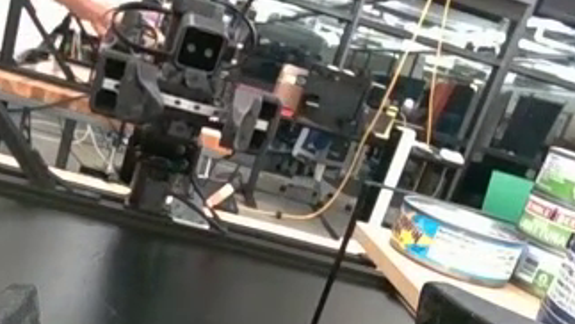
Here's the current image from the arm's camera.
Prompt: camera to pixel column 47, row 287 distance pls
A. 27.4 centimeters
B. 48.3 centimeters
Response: B.

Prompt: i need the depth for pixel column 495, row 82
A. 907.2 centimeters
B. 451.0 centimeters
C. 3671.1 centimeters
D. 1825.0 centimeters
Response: B.

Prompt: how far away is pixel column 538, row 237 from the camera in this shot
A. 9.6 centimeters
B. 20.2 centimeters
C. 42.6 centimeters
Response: C.

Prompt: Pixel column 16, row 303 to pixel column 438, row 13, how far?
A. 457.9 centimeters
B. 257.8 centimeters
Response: A.

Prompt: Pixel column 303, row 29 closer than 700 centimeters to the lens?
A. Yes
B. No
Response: A.

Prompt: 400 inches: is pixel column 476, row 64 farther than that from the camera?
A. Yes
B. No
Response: B.

